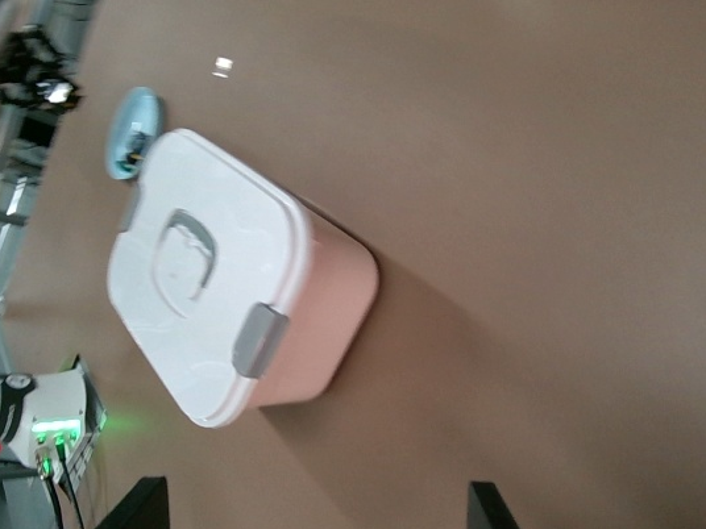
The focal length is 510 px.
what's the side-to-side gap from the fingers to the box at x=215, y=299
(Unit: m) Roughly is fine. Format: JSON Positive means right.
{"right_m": -0.12}
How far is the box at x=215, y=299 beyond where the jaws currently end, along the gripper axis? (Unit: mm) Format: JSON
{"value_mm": 342}
